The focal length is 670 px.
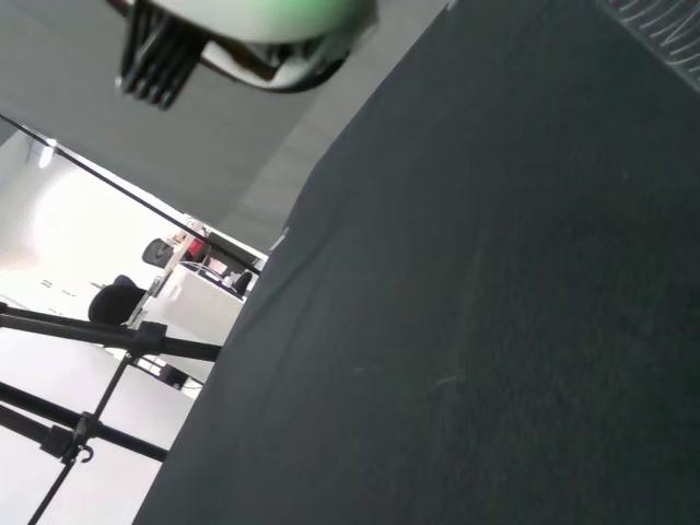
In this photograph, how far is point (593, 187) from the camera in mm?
236

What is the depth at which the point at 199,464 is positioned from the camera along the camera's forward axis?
517 millimetres

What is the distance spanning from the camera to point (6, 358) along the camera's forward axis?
2059 mm

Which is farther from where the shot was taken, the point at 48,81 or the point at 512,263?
the point at 48,81

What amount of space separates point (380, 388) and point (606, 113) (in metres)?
0.148

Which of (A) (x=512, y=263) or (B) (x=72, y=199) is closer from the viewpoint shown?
(A) (x=512, y=263)

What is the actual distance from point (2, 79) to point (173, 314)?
97.9cm

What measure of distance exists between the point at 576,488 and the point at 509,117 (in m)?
0.233

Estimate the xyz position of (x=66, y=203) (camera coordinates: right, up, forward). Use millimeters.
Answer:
(-2670, 556, 6272)

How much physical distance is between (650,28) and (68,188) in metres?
6.692

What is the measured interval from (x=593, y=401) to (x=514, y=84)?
24.7 cm

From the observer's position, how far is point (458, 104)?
45.7 cm

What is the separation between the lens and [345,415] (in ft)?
1.039

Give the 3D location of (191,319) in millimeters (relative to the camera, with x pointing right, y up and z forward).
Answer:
(-617, -216, 2563)

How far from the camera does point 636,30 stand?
280mm

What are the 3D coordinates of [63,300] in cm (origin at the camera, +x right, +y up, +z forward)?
(-258.3, -32.8, 602.2)

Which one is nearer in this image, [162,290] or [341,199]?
[341,199]

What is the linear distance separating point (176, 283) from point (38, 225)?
4.175 m

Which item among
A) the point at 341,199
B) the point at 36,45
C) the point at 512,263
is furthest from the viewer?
the point at 36,45

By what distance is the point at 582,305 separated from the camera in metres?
0.202

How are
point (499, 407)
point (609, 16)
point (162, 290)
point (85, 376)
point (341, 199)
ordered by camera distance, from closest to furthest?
point (499, 407), point (609, 16), point (341, 199), point (85, 376), point (162, 290)

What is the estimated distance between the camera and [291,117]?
203.9 centimetres

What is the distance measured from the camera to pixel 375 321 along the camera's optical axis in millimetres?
353
